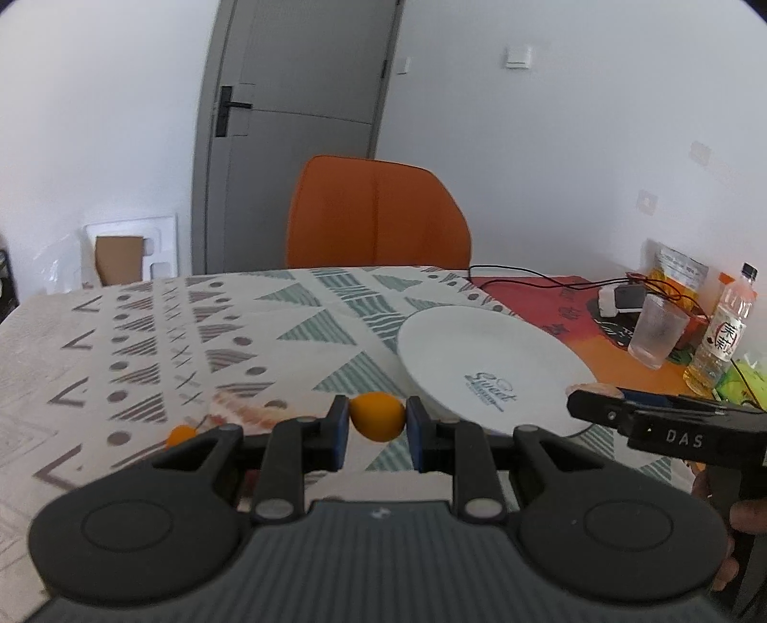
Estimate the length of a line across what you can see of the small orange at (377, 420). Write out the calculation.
Actual span ≈ 2.0 cm
Edges: (376, 392), (379, 441)
Span in pixels = √((379 - 376)² + (441 - 392)²) = 49 px
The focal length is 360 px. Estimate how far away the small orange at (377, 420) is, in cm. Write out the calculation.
Distance = focal length × actual span / span in pixels = 360 × 2.0 / 49 = 14.7 cm
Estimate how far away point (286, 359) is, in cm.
31.5
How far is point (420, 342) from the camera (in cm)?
34.0
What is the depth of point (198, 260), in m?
1.502
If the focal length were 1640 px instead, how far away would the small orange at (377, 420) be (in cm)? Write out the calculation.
Distance = focal length × actual span / span in pixels = 1640 × 2.0 / 49 = 66.9 cm
